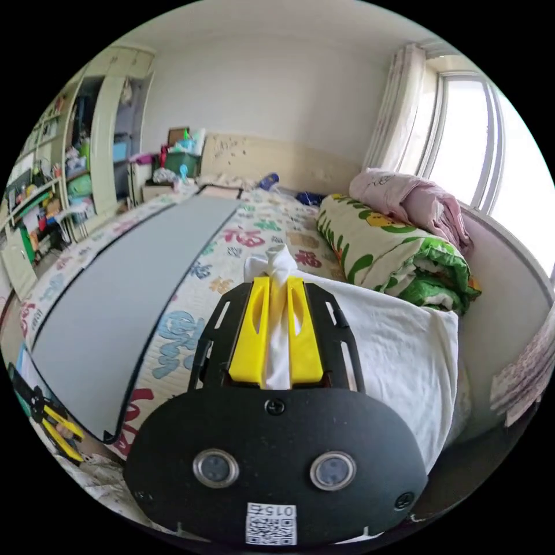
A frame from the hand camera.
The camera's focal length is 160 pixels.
the point at x=372, y=203 distance to camera - 1.02 meters
depth at the point at x=330, y=224 - 1.22 meters
point-to-point distance the point at x=204, y=255–the point at x=281, y=147 - 2.85 meters
less depth (the point at x=216, y=206 vs the point at x=261, y=156) - the point at x=216, y=206
the point at x=261, y=156 to the point at x=216, y=206 dist - 1.87 meters
Distance (the point at x=330, y=224, the point at x=372, y=245) - 0.56 meters
depth of the point at x=372, y=245 - 0.74 meters
